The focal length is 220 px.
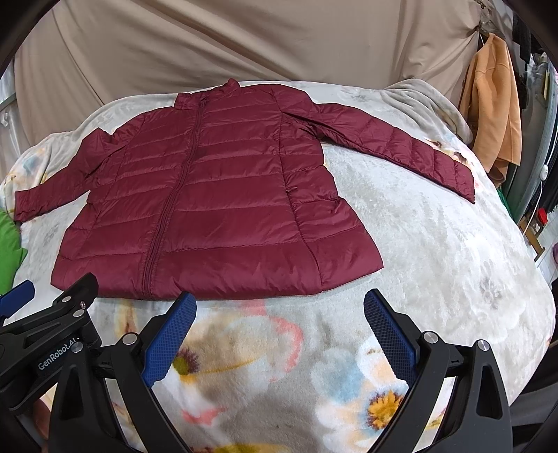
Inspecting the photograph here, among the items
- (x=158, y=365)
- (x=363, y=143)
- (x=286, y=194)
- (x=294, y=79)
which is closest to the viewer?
(x=158, y=365)

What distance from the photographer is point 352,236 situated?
258mm

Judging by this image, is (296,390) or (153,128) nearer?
(296,390)

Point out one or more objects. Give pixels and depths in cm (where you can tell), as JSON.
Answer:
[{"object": "maroon quilted puffer jacket", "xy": [209, 209], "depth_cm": 28.3}, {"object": "orange garment", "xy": [491, 105]}, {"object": "floral blanket", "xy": [436, 244], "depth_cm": 27.4}]

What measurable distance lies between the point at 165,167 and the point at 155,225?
0.155 meters

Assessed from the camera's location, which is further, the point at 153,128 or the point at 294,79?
the point at 294,79

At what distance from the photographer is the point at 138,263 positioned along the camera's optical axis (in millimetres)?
224

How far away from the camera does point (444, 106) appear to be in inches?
17.19

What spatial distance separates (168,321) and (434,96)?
30.79 inches

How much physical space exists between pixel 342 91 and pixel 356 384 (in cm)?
70.2

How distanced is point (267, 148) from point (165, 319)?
0.350 meters

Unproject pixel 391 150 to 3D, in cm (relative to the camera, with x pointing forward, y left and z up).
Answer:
(39.5, -23.7, 18.3)

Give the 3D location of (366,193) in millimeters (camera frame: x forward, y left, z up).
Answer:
(337, -143, 70)

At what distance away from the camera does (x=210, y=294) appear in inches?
8.49

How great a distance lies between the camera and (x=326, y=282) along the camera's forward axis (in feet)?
0.737

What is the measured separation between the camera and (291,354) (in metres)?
0.199

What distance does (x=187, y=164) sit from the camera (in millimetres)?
357

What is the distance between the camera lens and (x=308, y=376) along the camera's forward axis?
7.27 inches
